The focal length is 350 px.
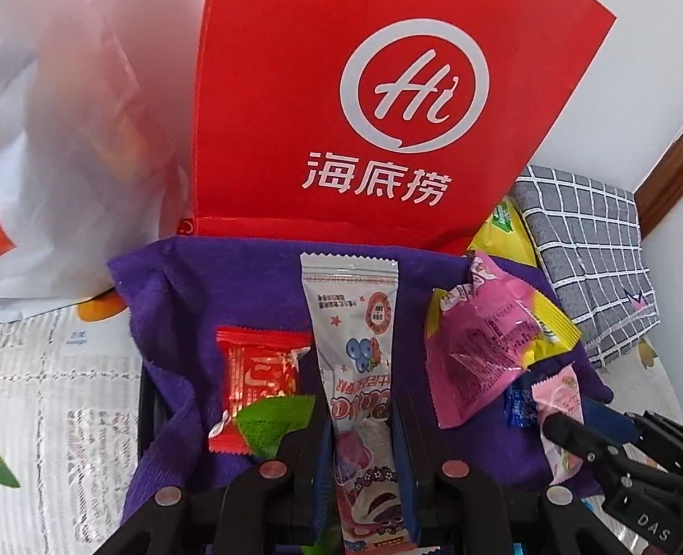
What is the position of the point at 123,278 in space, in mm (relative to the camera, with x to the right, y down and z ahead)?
(-127, -3, 172)

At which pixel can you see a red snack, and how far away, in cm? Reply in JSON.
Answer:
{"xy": [256, 376], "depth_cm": 17.3}

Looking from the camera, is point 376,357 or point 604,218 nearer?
point 376,357

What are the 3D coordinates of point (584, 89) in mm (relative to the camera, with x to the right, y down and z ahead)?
(280, -236, 288)

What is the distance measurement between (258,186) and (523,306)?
0.592 feet

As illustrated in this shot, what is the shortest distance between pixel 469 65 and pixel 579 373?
25.5 centimetres

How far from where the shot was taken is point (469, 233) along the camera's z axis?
26.8 cm

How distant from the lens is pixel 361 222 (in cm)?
23.8

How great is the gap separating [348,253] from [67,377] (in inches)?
8.22

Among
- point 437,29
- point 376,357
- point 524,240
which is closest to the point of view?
point 376,357

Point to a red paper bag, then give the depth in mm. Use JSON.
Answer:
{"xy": [368, 68], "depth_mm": 149}

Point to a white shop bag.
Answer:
(32, 152)

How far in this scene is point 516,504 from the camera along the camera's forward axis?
58 millimetres

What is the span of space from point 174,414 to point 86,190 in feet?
0.41

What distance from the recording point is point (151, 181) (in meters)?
0.19

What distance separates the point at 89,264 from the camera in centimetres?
16.8

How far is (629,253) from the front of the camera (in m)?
0.40

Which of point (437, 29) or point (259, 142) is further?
point (259, 142)

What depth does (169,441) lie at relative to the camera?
0.441 ft

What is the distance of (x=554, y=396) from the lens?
0.17m

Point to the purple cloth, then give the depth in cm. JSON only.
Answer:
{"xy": [189, 320], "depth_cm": 19.3}
